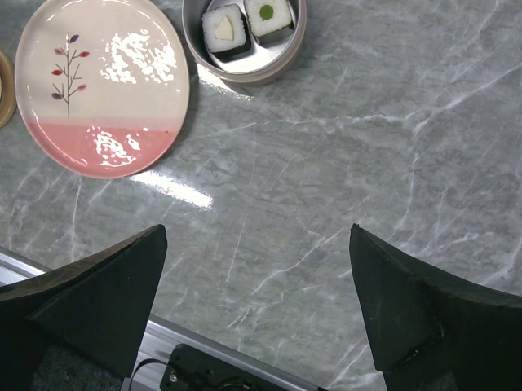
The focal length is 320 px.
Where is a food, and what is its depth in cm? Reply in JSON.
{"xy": [223, 24], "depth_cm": 31.1}
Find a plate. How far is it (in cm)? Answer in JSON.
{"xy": [102, 71], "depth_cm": 35.6}
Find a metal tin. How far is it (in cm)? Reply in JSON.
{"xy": [283, 52], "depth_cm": 28.8}
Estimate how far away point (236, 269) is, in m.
0.38
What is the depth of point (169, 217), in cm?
37.9
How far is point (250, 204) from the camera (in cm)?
36.5
